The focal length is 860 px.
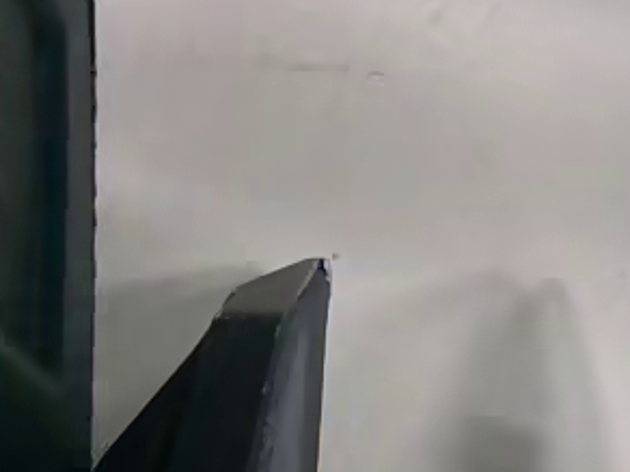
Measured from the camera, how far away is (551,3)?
137 millimetres

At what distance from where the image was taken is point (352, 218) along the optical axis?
0.12 metres

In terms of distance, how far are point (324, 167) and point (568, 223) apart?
0.04m

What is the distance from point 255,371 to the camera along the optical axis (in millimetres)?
77

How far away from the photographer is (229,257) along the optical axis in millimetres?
109

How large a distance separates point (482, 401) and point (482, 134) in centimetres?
4.0

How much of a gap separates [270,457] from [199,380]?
0.036 ft

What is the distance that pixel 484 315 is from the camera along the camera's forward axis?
10.9cm

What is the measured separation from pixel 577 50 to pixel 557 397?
5.9cm

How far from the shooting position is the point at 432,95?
126mm

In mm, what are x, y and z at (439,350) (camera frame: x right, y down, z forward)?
(16, 14, 106)

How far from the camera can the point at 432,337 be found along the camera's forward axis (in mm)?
107

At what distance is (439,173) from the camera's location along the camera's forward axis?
11.9 centimetres

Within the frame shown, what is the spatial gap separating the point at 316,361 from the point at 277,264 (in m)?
0.01

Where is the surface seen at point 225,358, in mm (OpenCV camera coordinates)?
(-8, 11, 79)

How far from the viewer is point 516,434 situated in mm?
102

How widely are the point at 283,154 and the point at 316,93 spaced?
1.2 centimetres

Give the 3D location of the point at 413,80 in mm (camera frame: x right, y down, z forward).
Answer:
(15, -23, 127)
